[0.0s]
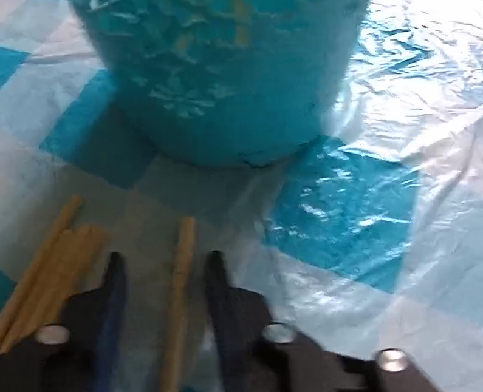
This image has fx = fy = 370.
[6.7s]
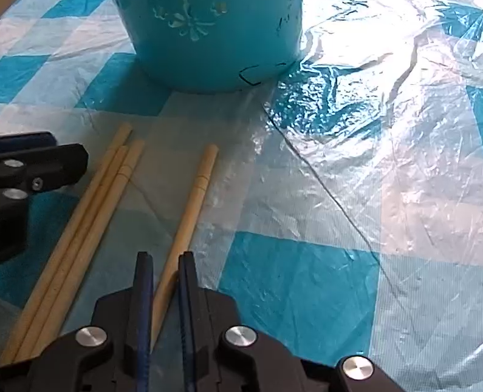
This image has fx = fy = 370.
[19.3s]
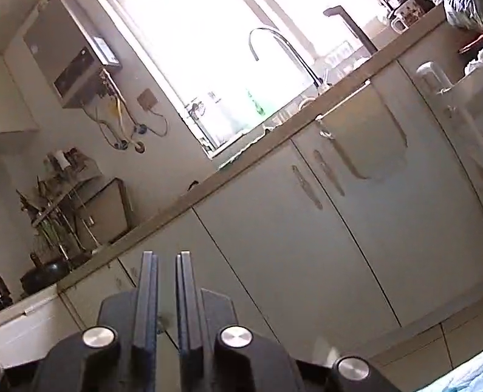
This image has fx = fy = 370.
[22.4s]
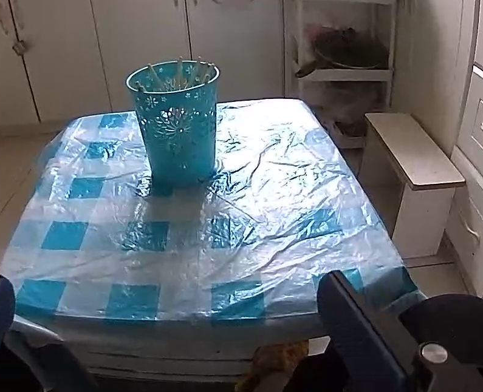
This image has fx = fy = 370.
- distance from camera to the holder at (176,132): 49.0 centimeters
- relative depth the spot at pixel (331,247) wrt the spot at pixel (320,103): -86.4 centimeters
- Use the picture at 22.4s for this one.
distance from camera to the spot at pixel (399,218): 89.5 centimeters
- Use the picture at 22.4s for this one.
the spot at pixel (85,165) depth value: 59.5 centimeters
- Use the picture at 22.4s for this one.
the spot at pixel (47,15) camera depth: 123.0 centimeters
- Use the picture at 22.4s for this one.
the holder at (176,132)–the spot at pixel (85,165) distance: 21.0 centimeters
